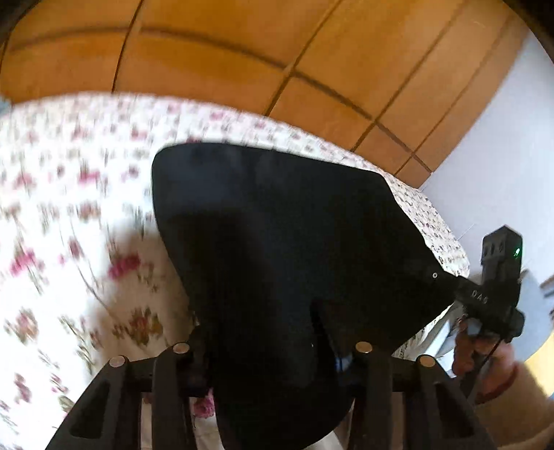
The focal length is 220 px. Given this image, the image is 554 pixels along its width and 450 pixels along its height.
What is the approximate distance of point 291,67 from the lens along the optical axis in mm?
460

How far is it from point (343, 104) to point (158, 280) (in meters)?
0.678

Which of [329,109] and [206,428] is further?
[329,109]

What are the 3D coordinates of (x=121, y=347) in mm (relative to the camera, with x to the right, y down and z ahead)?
(-104, 79, 106)

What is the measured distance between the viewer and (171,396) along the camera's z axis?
45 mm

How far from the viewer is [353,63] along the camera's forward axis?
0.485 meters

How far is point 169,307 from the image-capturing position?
0.144 m

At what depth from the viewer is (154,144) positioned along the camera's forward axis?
0.268 metres

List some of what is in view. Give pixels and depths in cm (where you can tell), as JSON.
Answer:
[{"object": "floral bedspread", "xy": [58, 228]}, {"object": "black pants", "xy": [276, 246]}, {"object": "wooden wardrobe wall", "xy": [240, 57], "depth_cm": 40.2}]

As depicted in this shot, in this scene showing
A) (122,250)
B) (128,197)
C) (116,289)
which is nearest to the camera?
(116,289)

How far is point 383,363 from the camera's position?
0.197ft

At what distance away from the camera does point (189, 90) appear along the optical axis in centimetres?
42.4

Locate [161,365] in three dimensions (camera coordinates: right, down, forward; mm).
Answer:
(-40, 47, 58)

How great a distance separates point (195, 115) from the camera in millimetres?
376

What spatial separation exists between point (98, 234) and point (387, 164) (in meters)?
1.053

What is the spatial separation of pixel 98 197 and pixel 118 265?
0.085 m

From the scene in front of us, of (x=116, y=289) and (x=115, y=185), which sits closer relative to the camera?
(x=116, y=289)

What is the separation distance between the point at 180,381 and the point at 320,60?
64.7 centimetres
